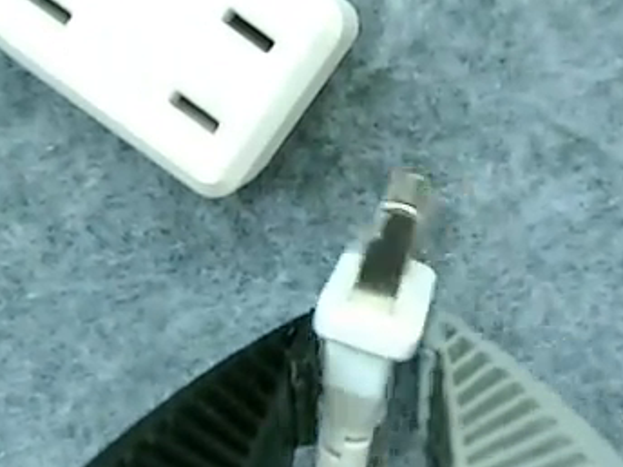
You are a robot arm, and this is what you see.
Question: From the camera's point of view, is the spot at pixel 203,15 or the spot at pixel 122,162 farther away?
[A] the spot at pixel 122,162
[B] the spot at pixel 203,15
Answer: A

Question: What's farther from the viewpoint: the spot at pixel 354,377 or the spot at pixel 102,348?
[A] the spot at pixel 354,377
[B] the spot at pixel 102,348
Answer: B

Question: How far away does the spot at pixel 299,350 sit from the point where this was shot?
[A] 0.12 meters
[B] 0.08 meters
[C] 0.28 meters
[D] 0.18 meters
Answer: A

Question: How far is it from the spot at pixel 203,15 over to the spot at pixel 102,348?
[A] 0.04 meters
[B] 0.02 meters
[C] 0.06 meters
[D] 0.03 meters
Answer: C

